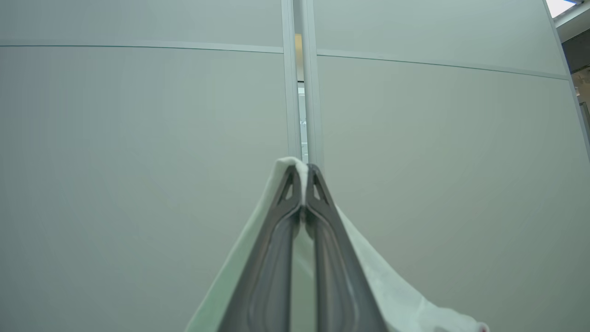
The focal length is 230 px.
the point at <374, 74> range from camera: 60 centimeters
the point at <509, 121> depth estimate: 65 centimeters
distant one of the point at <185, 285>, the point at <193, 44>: the point at <193, 44>
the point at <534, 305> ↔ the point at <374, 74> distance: 76 centimeters
